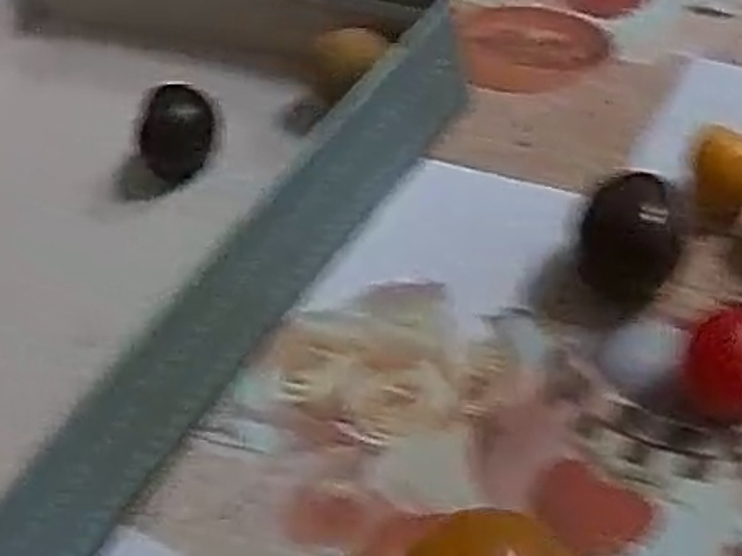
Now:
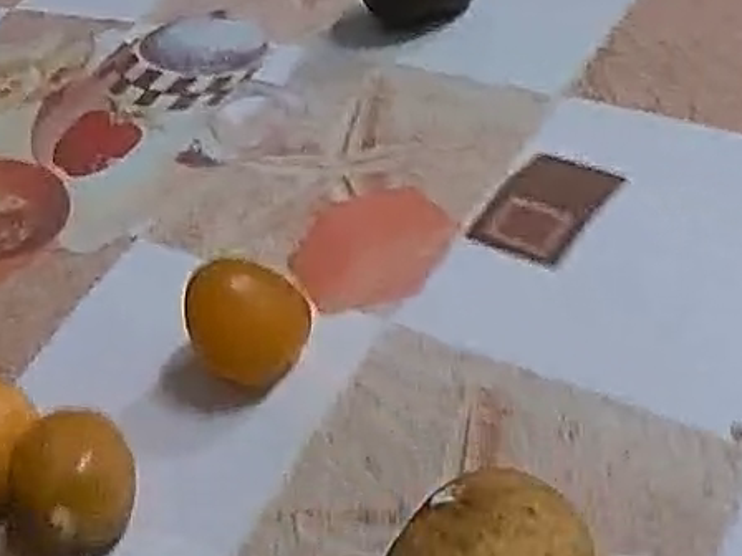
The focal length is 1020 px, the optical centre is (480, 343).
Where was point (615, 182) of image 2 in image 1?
out of view
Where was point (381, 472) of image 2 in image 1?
out of view
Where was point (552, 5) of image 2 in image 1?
out of view
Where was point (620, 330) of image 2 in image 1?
out of view
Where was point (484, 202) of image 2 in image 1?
out of view
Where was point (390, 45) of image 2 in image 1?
out of view
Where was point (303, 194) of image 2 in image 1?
out of view
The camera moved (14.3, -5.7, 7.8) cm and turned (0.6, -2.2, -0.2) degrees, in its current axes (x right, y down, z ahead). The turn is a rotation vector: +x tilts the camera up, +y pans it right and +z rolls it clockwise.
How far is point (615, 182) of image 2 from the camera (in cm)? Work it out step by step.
In image 1: out of view, so can't triangulate
Estimated depth ~ 18.1 cm
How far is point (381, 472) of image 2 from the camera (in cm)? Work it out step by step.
In image 1: out of view, so can't triangulate
Estimated depth ~ 15.3 cm
